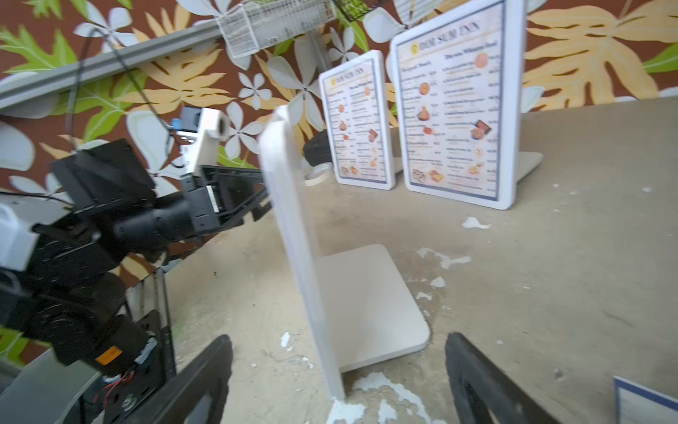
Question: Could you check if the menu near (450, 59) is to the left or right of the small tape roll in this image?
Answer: right

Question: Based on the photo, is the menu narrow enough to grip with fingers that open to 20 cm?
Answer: yes

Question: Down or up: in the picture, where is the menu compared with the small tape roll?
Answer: up

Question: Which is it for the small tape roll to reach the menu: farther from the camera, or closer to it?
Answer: closer

